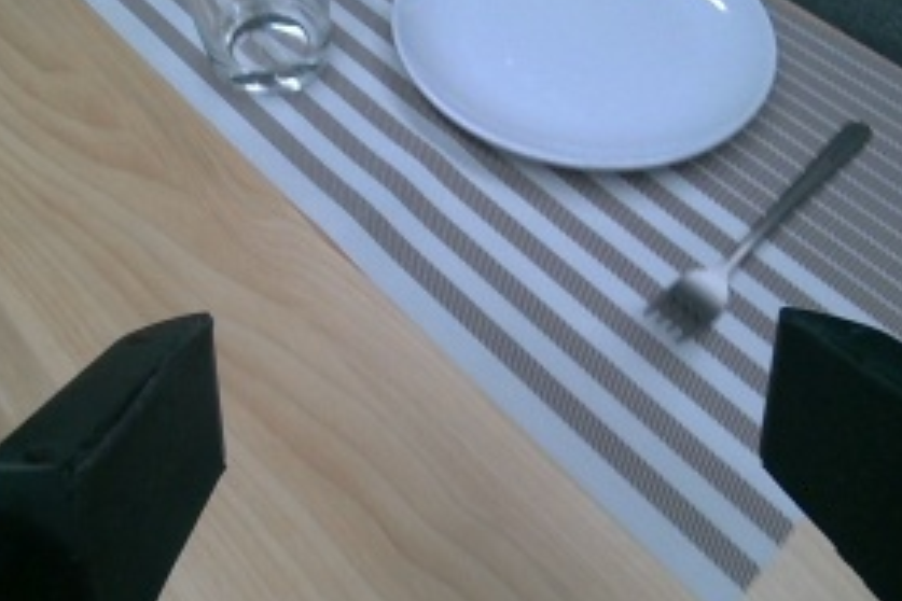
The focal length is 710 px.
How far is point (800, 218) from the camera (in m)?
0.333
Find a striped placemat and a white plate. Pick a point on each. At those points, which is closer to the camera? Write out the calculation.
Striped placemat: pixel (525, 253), depth: about 31.9 cm
White plate: pixel (586, 33), depth: about 38.5 cm
Depths: 31.9 < 38.5
Closer to the camera: striped placemat
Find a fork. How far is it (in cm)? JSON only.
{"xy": [687, 305], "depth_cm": 30.5}
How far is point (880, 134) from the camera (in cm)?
36.2
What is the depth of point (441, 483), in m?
0.267
